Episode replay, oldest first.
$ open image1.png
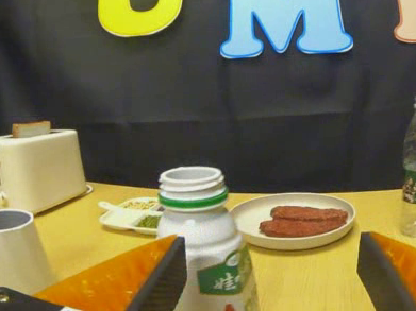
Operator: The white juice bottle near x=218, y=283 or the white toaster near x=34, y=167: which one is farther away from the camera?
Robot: white toaster
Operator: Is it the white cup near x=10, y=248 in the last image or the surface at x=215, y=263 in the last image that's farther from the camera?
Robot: white cup near x=10, y=248 in the last image
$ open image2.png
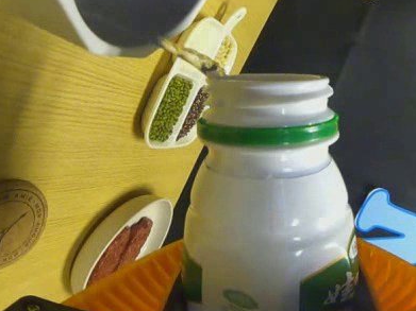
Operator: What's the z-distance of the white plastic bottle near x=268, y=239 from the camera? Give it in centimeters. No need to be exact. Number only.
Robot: 9
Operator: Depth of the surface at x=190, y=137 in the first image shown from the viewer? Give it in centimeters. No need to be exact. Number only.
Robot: 94
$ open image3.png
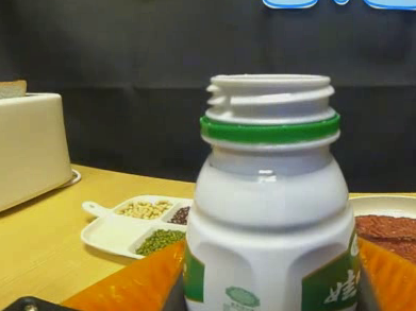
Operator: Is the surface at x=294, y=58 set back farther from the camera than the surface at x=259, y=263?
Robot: Yes
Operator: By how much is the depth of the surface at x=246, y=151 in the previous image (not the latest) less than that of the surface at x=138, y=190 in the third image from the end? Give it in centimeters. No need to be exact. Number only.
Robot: 76
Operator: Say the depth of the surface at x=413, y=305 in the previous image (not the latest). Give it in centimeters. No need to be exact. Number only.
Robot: 8
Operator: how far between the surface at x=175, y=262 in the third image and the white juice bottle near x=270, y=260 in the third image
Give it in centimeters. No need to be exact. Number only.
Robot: 5
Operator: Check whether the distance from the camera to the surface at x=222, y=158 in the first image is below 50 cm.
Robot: No
